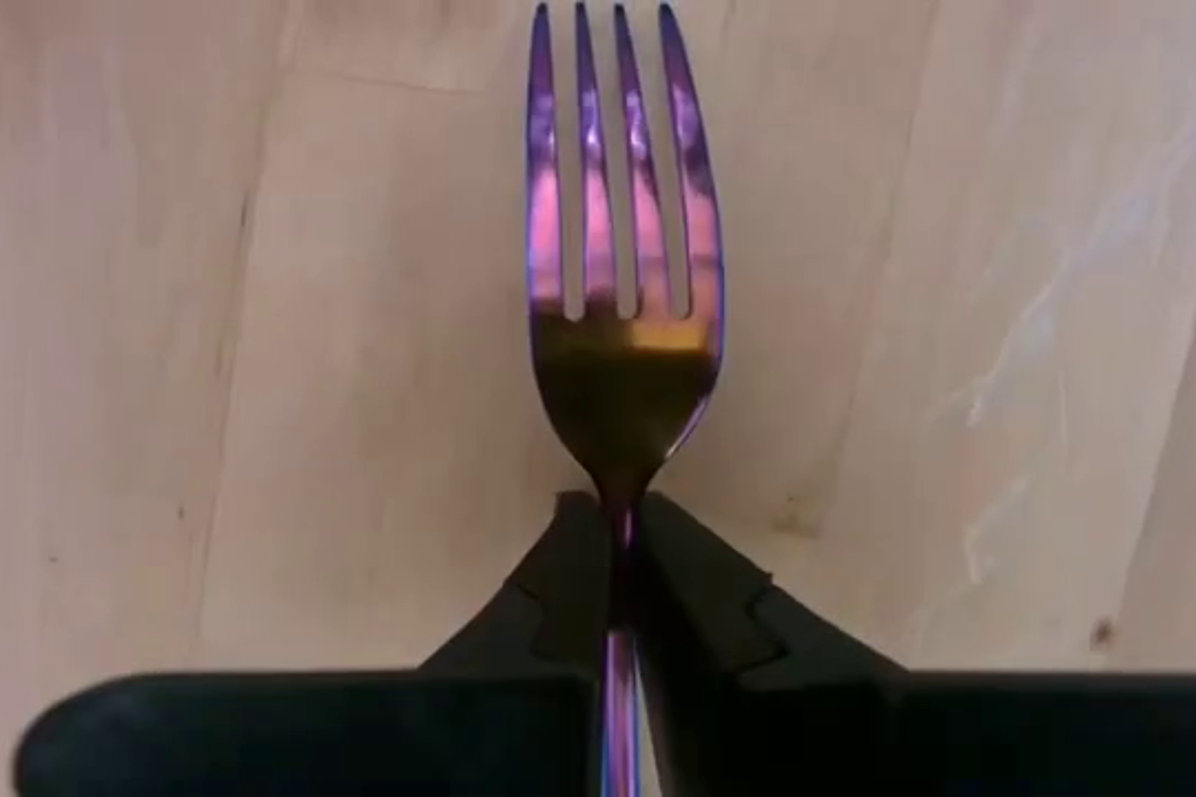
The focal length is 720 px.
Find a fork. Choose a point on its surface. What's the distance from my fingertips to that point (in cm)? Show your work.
Where the fingertips would meet: pixel (628, 531), depth ≈ 11.0 cm
Fork: pixel (627, 368), depth ≈ 9.7 cm
Forward = object depth - fingertip depth = 9.7 - 11.0 = -1.3 cm
Right of the fingertips ≈ -0.1 cm
Down from the fingertips ≈ -2.4 cm
Straight-line distance = √(forward² + right² + down²) = √((-1.3)² + (-0.1)² + (-2.4)²) = 2.7 cm
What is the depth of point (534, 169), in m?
0.10
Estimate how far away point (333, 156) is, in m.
0.11
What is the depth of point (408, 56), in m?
0.11
